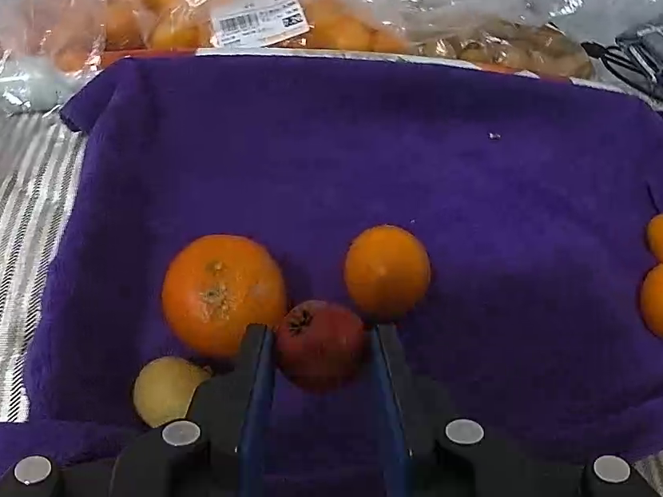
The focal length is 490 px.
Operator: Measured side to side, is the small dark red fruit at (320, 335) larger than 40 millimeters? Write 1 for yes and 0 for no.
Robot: 0
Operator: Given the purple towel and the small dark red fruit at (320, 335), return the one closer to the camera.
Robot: the small dark red fruit
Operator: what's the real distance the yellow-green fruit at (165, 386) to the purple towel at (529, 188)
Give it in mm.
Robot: 203 millimeters
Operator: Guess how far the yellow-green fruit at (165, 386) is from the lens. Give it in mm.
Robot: 129 millimeters
